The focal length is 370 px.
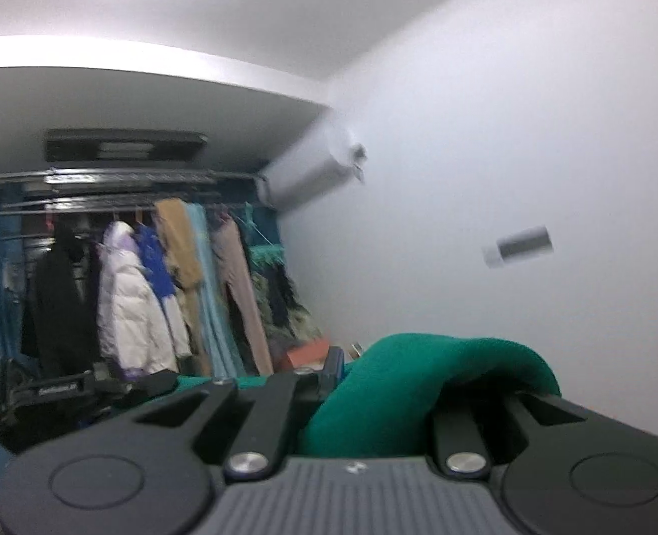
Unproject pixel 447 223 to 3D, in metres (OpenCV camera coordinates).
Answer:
(0.599, -0.226, 1.809)

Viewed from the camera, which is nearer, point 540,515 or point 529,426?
point 540,515

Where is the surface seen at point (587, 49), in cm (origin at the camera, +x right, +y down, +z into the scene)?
(112.4, -98.0, 113.4)

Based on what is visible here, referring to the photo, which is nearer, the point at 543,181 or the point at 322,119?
the point at 543,181

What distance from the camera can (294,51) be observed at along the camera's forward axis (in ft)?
6.38

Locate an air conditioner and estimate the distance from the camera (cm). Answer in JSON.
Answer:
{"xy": [312, 172], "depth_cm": 222.5}

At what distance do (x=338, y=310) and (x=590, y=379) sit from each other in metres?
1.60

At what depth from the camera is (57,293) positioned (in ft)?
4.54

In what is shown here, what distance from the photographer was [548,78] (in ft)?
4.28

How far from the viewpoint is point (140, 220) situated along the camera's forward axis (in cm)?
179.3

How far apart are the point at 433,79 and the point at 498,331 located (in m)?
1.35

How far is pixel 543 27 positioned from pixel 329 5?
110.2 cm

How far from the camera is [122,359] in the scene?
1386 mm

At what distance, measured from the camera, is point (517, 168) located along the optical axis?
150.3 cm

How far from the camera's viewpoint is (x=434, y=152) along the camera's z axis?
1806mm

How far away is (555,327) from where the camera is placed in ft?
4.75

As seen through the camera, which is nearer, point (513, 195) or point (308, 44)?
point (513, 195)

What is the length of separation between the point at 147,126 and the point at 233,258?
964 mm
